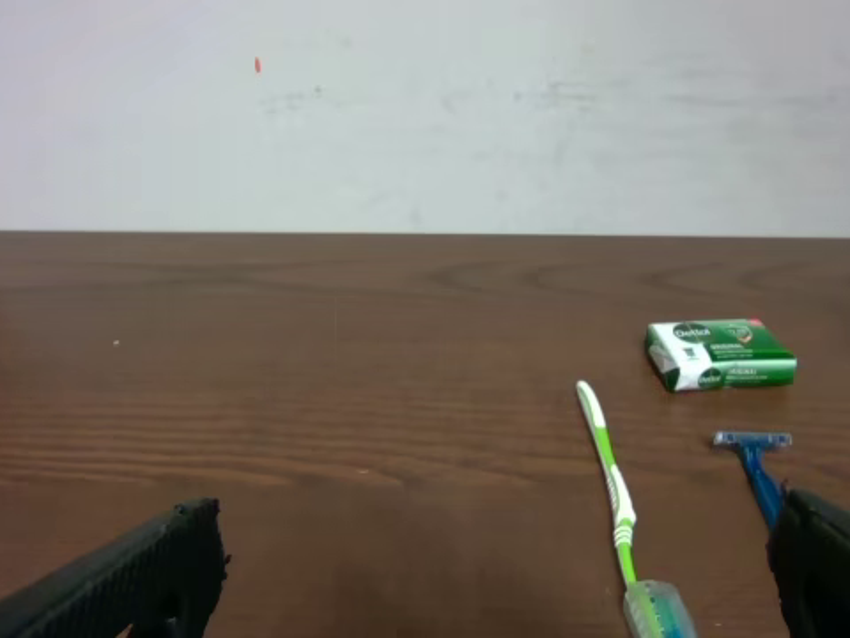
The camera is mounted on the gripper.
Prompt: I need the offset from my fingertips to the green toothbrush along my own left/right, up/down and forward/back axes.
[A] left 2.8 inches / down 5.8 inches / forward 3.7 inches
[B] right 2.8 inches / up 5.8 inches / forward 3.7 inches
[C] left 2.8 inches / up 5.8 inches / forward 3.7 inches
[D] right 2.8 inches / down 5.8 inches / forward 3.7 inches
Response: D

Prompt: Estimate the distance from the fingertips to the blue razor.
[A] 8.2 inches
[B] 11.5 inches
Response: B

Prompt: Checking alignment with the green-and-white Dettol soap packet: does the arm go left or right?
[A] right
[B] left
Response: A

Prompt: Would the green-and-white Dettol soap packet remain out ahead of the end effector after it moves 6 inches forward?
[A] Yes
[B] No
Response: A

